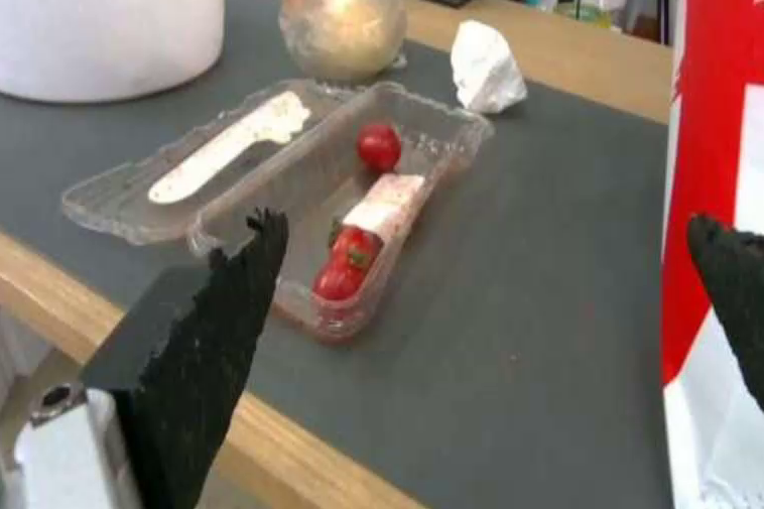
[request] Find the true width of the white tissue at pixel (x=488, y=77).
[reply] around 0.054 m
